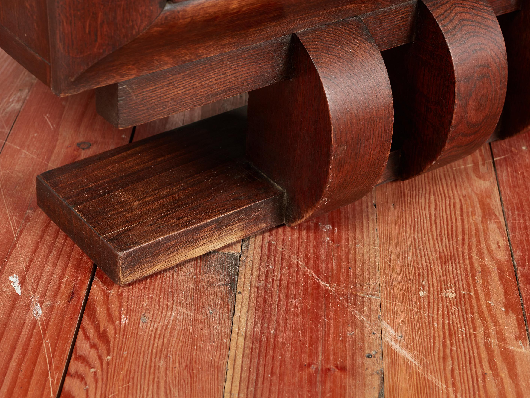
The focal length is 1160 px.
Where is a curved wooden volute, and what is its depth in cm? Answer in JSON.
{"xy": [323, 121], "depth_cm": 78.5}
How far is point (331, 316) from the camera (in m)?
0.79
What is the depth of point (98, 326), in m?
0.78
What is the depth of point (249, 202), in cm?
83.4
